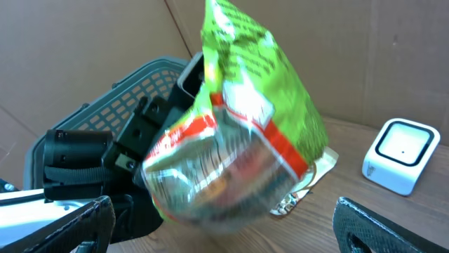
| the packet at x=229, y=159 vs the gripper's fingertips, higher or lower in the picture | higher |
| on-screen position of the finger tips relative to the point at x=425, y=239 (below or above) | above |
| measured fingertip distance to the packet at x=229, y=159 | 2 centimeters |
